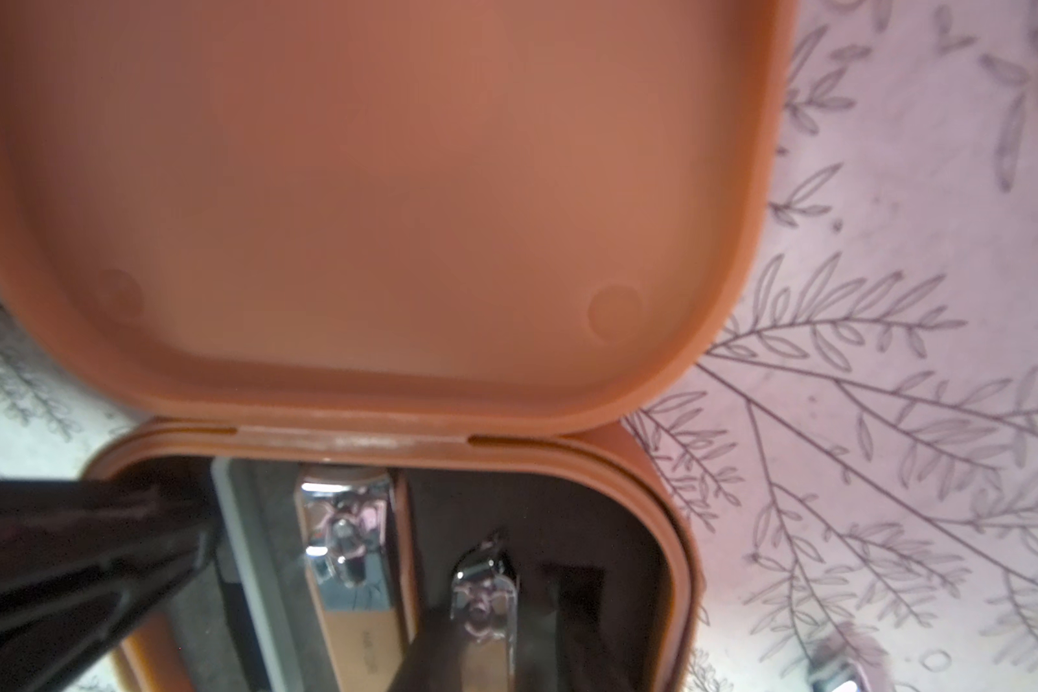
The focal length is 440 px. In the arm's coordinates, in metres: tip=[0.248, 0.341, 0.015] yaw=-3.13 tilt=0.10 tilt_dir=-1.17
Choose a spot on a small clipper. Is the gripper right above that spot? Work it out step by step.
Small clipper: at (483, 606)
Going straight down, the gripper lands at: (508, 632)
Gap right in the picture ~ -0.004 m
Gap up in the picture ~ 0.013 m
Picture right, in the arm's axes = (cos(yaw), sin(yaw)) = (cos(-3.13), sin(-3.13)) = (-1.000, -0.012)
Picture up, in the arm's axes = (-sin(yaw), cos(yaw)) = (0.012, -1.000)
Move = gap right * picture right + gap up * picture up = -0.004 * (-1.000, -0.012) + 0.013 * (0.012, -1.000) = (0.004, -0.013) m
Goal = tip + move = (0.248, 0.341) + (0.004, -0.013) = (0.252, 0.328) m
Length of the move = sqrt(0.004**2 + (-0.013)**2) = 0.014 m
Lined up (within 0.02 m)? 0.014 < 0.02, so yes
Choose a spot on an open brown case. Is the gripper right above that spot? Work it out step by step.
Open brown case: at (676, 572)
Going straight down, the gripper lands at: (508, 632)
Gap right in the picture ~ 0.028 m
Gap up in the picture ~ 0.029 m
Picture right, in the arm's axes = (cos(yaw), sin(yaw)) = (cos(-3.13), sin(-3.13)) = (-1.000, -0.012)
Picture up, in the arm's axes = (-sin(yaw), cos(yaw)) = (0.012, -1.000)
Move = gap right * picture right + gap up * picture up = 0.028 * (-1.000, -0.012) + 0.029 * (0.012, -1.000) = (-0.028, -0.029) m
Goal = tip + move = (0.248, 0.341) + (-0.028, -0.029) = (0.220, 0.312) m
Length of the move = sqrt((-0.028)**2 + (-0.029)**2) = 0.040 m
Lined up (within 0.02 m)? 0.040 >= 0.02, so no
